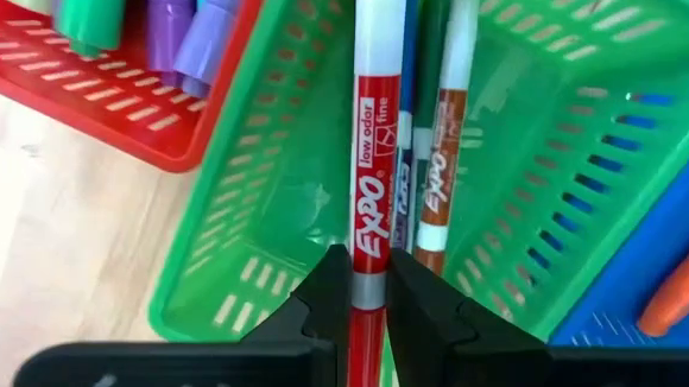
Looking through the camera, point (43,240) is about 18 cm away.
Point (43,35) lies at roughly 13 cm from the camera.
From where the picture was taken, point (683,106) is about 10 cm away.
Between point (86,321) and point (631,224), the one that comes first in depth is point (631,224).
